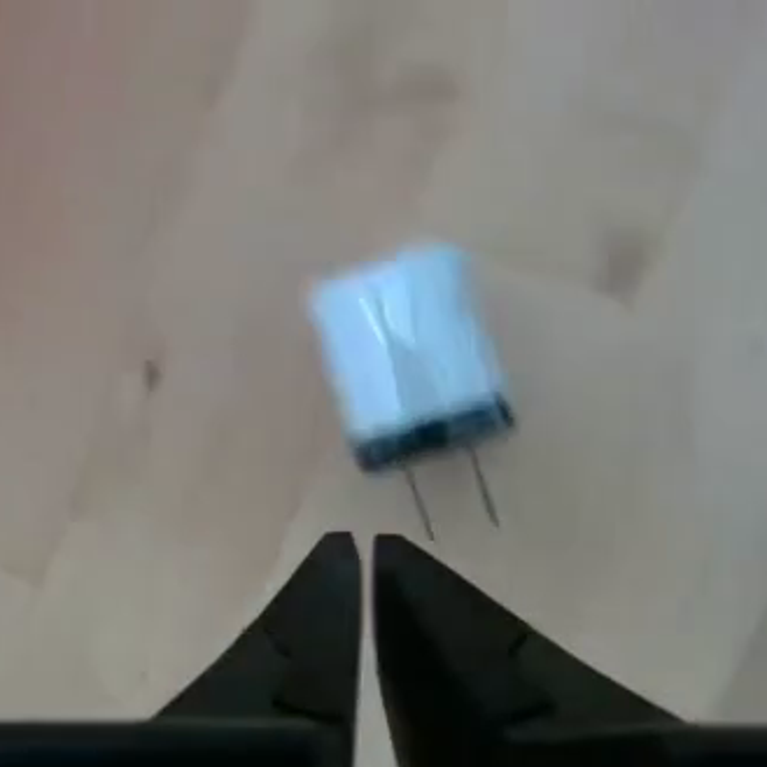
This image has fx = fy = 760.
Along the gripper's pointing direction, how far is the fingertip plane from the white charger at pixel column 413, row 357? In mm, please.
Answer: ~27 millimeters.
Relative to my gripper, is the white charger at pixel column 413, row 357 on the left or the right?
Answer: Right.
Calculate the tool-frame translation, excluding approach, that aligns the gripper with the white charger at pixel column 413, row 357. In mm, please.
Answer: Right by 10 millimeters and up by 23 millimeters.
